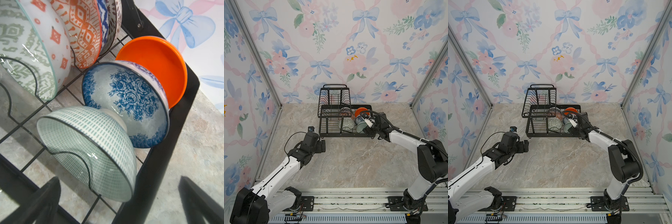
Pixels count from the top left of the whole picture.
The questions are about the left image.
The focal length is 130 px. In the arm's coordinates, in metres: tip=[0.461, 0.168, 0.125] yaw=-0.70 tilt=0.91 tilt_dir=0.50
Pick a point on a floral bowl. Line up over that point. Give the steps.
Floral bowl: pixel (130, 101)
Spot straight below the gripper: (122, 183)
Error right in the picture: about 0.043 m
Error up in the picture: about 0.101 m
Picture right, in the arm's axes = (cos(yaw), sin(yaw)) = (cos(-0.70), sin(-0.70)) = (0.765, -0.644)
Picture up, in the arm's axes = (-sin(yaw), cos(yaw)) = (0.644, 0.765)
Move = error right * picture right + error up * picture up = 0.043 * (0.765, -0.644) + 0.101 * (0.644, 0.765) = (0.098, 0.050) m
New position = tip + move = (0.461, 0.168) + (0.098, 0.050) = (0.559, 0.218) m
Length of the move = sqrt(0.098^2 + 0.050^2) = 0.110 m
Lined up before moving (within 0.02 m)? 0.110 >= 0.02, so no
